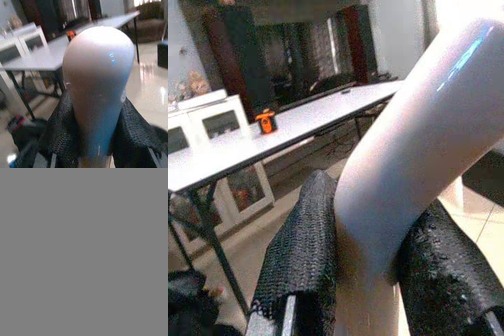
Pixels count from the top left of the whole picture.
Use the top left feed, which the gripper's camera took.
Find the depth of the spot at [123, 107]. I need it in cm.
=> 6.7
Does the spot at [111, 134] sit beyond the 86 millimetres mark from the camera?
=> No
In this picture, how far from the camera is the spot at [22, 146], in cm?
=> 87.7
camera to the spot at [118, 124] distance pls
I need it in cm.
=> 6.3
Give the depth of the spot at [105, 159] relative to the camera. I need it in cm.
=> 7.4
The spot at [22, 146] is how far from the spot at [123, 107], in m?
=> 0.984
